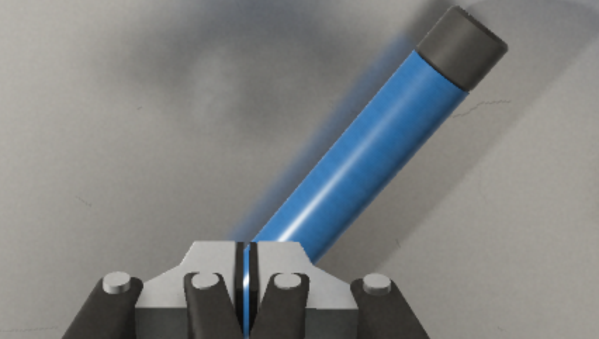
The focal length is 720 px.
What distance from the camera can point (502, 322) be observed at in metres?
0.220

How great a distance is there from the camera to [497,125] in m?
0.192

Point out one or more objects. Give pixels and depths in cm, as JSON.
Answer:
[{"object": "marker", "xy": [384, 137], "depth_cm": 17.4}]

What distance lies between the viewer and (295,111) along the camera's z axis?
0.616 feet

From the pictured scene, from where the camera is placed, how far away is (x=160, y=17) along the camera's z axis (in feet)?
0.575

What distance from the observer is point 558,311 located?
8.61 inches

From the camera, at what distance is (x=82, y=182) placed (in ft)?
0.635

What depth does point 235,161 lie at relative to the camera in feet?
0.634
